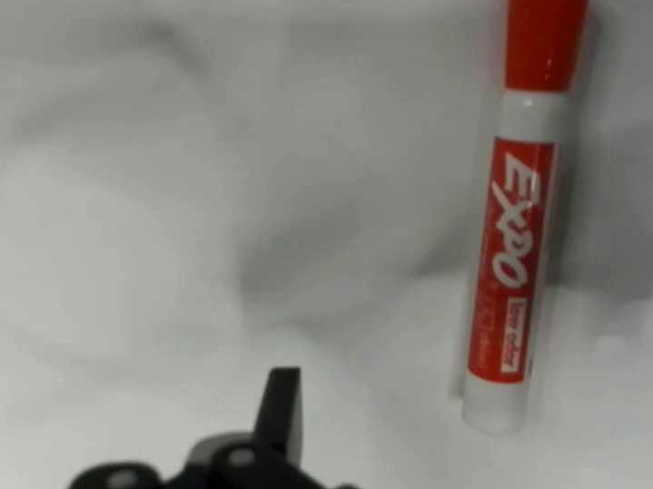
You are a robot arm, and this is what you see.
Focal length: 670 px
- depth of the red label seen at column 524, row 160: 16.3 cm
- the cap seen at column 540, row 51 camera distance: 15.5 cm
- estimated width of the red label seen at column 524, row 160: 1.5 cm
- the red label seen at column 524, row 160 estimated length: 6.4 cm
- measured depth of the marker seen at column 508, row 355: 18.1 cm
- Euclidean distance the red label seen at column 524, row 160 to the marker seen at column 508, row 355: 5.2 cm
